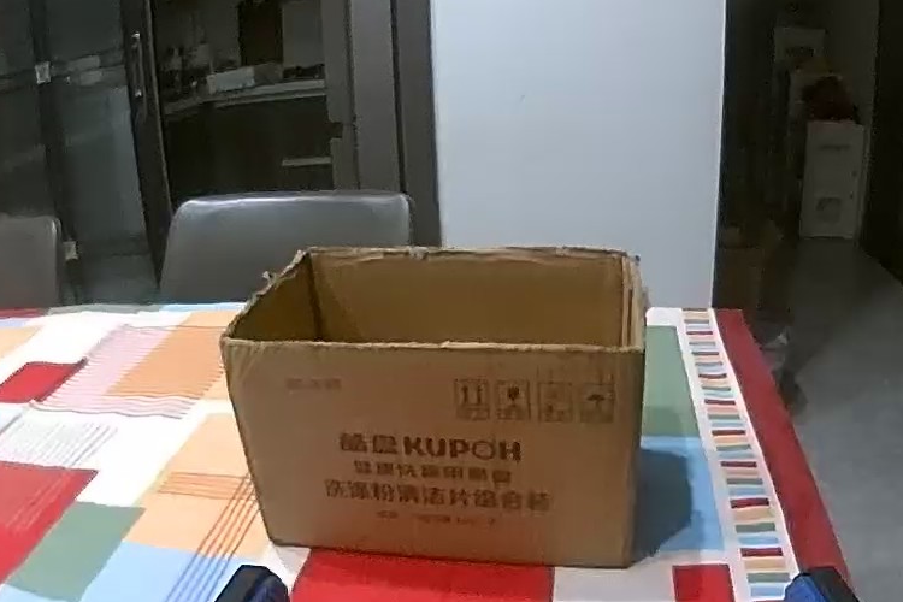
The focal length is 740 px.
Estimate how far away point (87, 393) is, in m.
0.648
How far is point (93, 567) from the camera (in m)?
0.426
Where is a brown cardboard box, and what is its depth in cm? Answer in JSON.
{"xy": [441, 402], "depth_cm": 38.8}
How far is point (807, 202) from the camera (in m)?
3.518
